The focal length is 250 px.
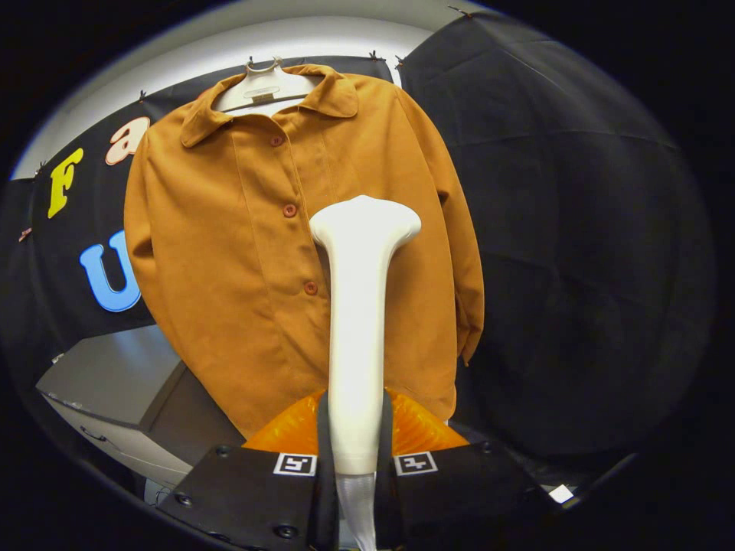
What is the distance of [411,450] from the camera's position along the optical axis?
2.84 inches

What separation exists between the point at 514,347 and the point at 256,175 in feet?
2.579

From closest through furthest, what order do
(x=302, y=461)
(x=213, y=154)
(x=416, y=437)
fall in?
1. (x=302, y=461)
2. (x=416, y=437)
3. (x=213, y=154)

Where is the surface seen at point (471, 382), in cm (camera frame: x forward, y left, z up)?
(83.9, -41.2, -47.2)

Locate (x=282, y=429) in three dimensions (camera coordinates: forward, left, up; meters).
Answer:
(0.085, 0.036, -0.077)

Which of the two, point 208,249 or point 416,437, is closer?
point 416,437

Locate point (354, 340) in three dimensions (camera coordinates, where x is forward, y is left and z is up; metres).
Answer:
(0.125, 0.007, -0.038)

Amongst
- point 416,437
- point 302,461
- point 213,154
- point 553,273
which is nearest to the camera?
point 302,461

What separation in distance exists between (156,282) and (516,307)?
798 millimetres

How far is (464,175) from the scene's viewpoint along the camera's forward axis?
70.6 centimetres

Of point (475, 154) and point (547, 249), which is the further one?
point (475, 154)

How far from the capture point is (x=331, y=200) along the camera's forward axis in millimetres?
283

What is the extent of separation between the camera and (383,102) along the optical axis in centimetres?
27.9

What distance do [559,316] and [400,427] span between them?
0.608m

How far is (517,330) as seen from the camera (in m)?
0.621

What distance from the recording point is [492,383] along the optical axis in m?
0.732

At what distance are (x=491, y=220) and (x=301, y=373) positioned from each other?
661 millimetres

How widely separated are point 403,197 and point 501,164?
0.472 m

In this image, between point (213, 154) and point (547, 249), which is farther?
point (547, 249)

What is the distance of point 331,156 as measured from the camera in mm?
273

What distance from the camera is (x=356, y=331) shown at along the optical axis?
12.7 centimetres

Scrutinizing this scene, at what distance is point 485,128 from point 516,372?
0.845 metres

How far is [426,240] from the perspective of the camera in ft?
1.029
